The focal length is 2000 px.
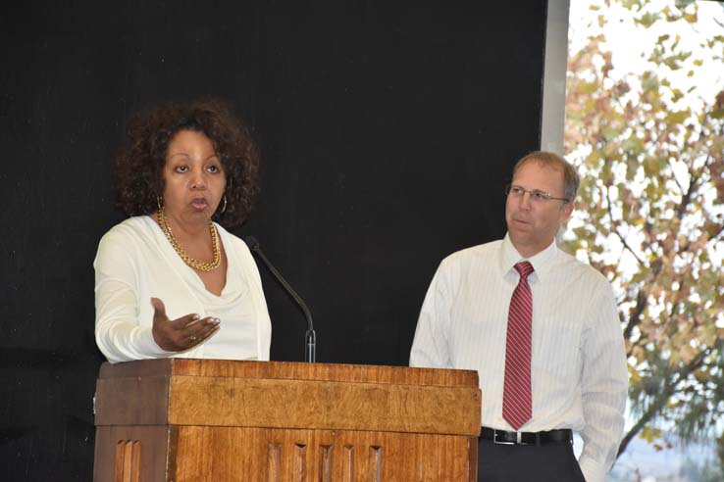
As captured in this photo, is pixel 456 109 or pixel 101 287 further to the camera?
pixel 456 109

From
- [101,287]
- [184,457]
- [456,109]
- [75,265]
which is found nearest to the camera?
[184,457]

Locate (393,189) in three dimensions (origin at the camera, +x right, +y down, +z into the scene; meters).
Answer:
(0.12, -0.19, 7.47)

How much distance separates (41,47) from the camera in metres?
6.57

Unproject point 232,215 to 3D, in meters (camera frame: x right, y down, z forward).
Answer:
(-0.38, -0.08, 5.97)

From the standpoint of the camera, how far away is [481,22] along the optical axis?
7786mm

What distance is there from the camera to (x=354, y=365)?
3.85m

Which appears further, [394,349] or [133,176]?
[394,349]

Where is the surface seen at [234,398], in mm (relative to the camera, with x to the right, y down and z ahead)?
(-235, 291, 3702)

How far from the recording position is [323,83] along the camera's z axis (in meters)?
7.30

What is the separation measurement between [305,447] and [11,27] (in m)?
3.12

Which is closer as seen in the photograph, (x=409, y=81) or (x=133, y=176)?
(x=133, y=176)

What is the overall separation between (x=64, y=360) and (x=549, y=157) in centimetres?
183

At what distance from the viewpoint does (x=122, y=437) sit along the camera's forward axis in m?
4.28

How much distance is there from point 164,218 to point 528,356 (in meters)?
1.64

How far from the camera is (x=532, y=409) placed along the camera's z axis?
21.0 ft

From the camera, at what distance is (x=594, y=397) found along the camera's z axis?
22.0ft

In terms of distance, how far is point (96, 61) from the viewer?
6.68 meters

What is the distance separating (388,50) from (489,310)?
127 cm

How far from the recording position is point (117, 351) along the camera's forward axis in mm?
4391

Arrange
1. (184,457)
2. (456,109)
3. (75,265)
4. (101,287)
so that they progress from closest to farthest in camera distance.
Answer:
1. (184,457)
2. (101,287)
3. (75,265)
4. (456,109)

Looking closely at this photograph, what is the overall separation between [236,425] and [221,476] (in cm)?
10

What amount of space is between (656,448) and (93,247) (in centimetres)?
329
